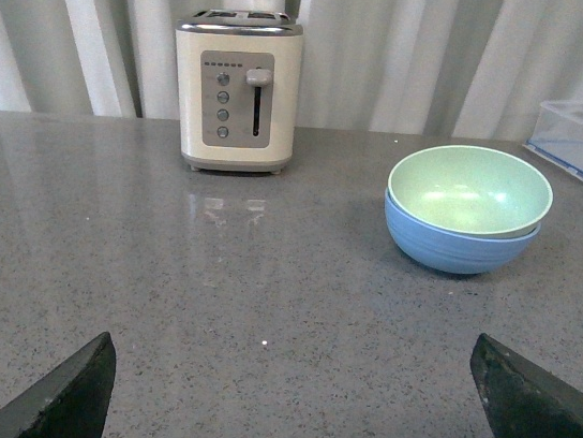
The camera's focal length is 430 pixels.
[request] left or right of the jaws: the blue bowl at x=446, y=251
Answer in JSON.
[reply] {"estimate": "right"}
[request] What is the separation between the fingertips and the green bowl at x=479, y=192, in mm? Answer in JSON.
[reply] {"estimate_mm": 403}
